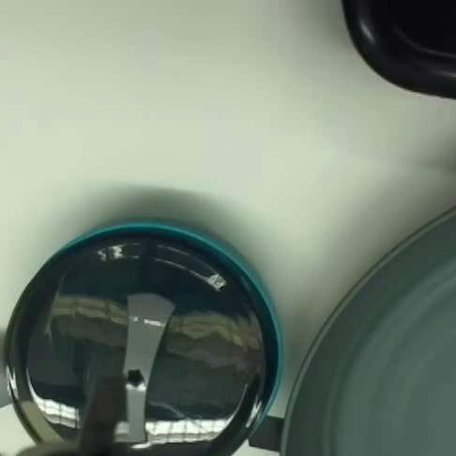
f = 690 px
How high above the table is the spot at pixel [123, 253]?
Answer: 26 mm.
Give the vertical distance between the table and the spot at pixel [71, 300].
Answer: 28 mm.
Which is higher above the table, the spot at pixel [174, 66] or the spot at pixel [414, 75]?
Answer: The spot at pixel [414, 75].
